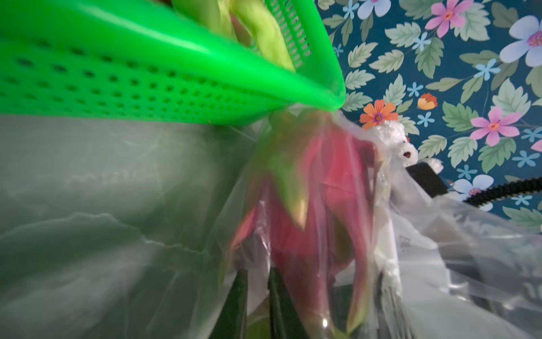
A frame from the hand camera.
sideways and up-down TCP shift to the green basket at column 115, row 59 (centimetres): 5 to the left, 9 up
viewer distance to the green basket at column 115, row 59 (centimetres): 7
